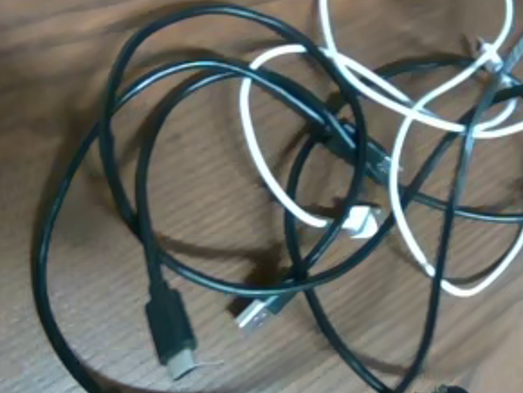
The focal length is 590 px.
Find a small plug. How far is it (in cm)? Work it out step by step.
Location: (175, 341)
Edge pixels: (156, 282), (185, 373)
Size in the image = sqrt((185 - 156)^2 + (373 - 282)^2) = 96 px
Actual size ≈ 3.7 cm
Distance from the camera = focal length * actual size / size in the image = 590 * 3.7 / 96 = 22.7 cm
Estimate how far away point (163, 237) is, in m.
0.233
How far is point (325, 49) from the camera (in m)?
0.274
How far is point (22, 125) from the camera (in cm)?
21.7
